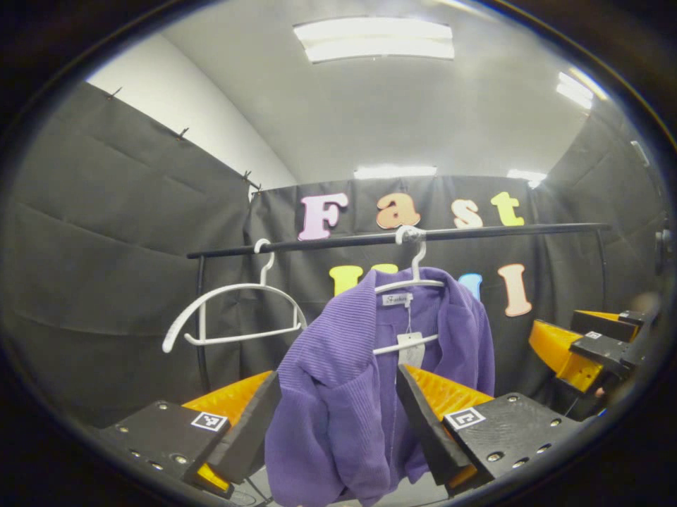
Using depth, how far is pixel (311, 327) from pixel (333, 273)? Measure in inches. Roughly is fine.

Close to 33in.

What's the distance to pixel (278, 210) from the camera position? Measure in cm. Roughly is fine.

About 131cm from the camera.

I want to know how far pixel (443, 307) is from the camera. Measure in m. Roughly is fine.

I'd say 0.31m.

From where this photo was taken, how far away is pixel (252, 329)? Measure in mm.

About 1030mm.

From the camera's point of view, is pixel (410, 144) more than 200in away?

No

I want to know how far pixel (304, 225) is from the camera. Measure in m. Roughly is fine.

Maybe 1.22m.

